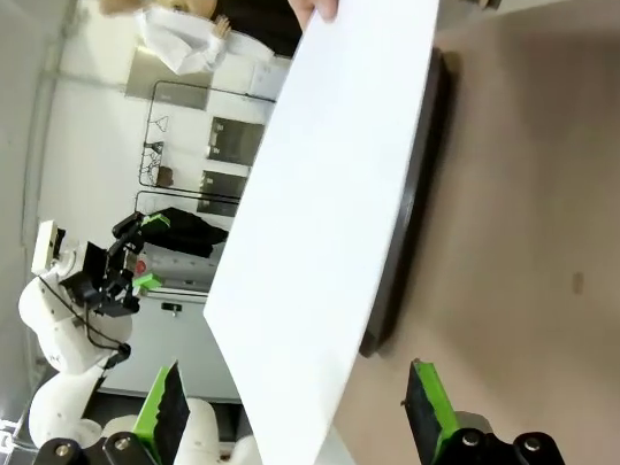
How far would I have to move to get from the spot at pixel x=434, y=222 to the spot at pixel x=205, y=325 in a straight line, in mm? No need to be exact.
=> 4521 mm
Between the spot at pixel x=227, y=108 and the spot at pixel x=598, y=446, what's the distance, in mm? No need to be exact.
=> 4211 mm
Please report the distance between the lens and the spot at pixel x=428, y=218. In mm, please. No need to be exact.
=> 471 mm
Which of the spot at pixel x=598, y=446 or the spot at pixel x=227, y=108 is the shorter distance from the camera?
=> the spot at pixel x=598, y=446
